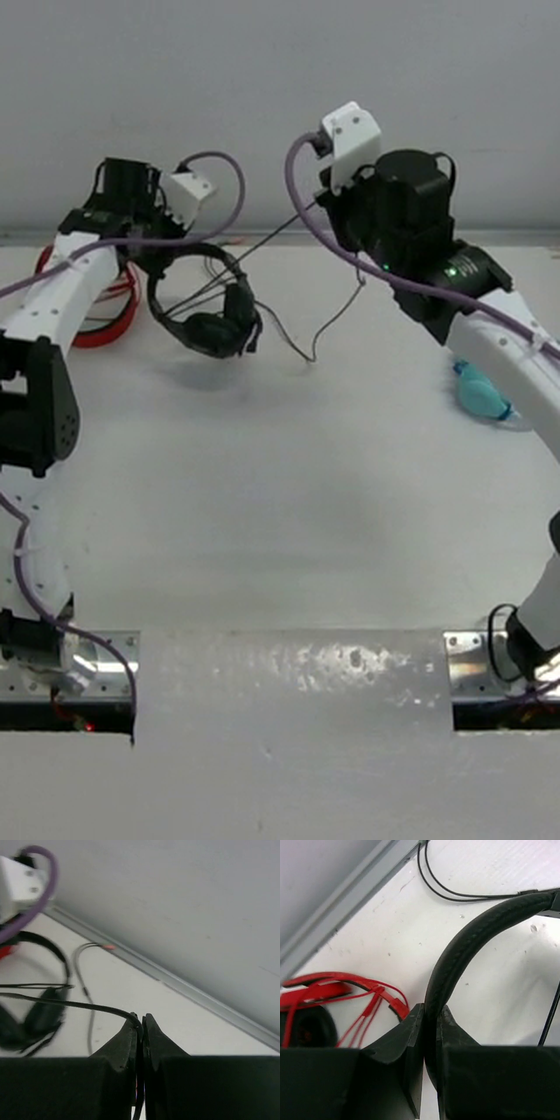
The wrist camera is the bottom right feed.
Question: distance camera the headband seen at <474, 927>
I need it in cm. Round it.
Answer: about 11 centimeters

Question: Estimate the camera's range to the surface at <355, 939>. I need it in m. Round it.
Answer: about 0.33 meters

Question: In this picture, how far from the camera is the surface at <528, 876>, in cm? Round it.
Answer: about 24 centimeters

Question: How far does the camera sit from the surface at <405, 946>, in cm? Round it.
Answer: about 30 centimeters

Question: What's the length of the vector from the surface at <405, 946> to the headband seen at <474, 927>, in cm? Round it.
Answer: about 19 centimeters

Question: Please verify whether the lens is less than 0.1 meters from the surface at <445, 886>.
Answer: no

